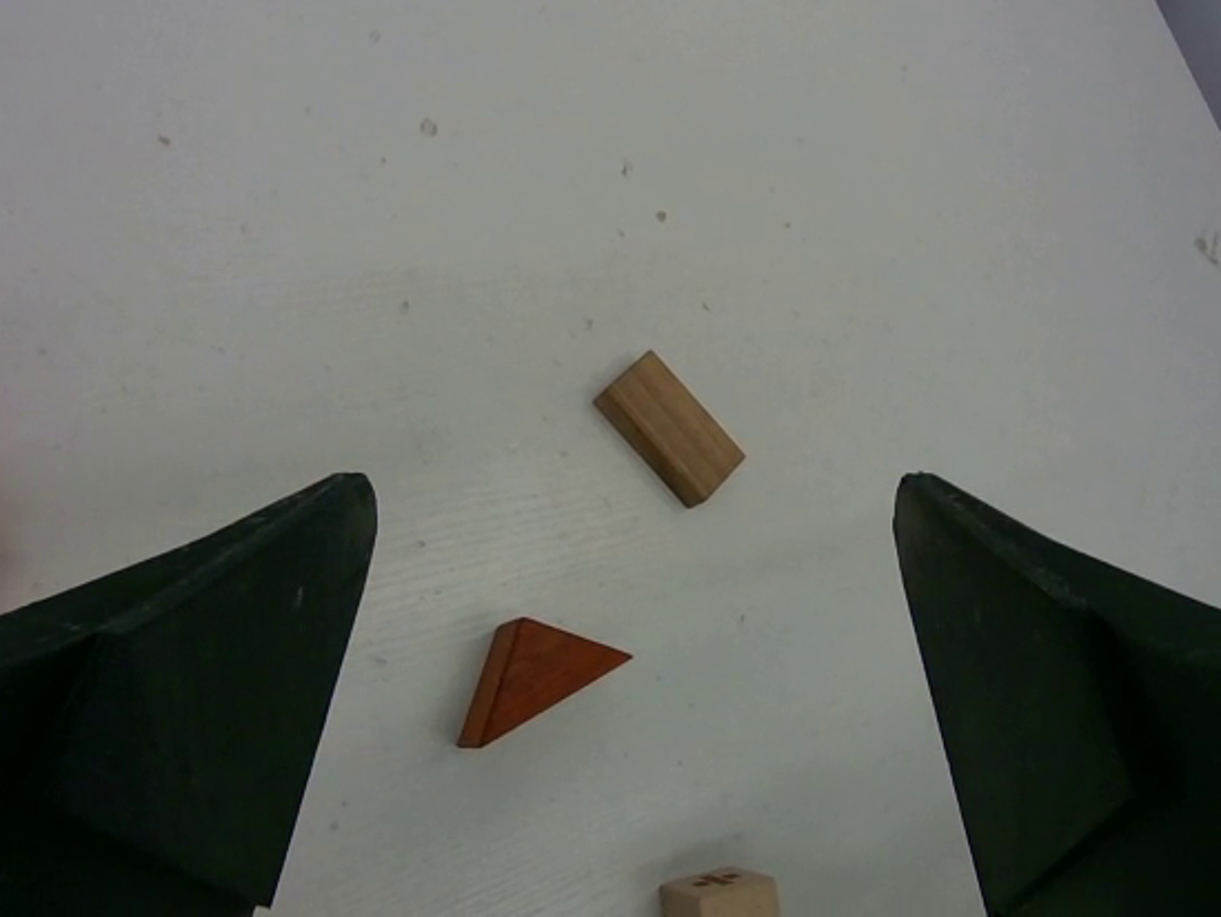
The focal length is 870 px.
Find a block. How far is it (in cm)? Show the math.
Location: (647, 405)
Opposite edges: (622, 376), (720, 486)
Size in pixels = sqrt((720 - 622)^2 + (486 - 376)^2) = 147 px
Actual size ≈ 5.9 cm
Distance = focal length * actual size / size in pixels = 870 * 5.9 / 147 = 34.9 cm
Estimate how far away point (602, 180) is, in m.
0.394
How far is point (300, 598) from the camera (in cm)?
12.0
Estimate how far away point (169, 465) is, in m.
0.277
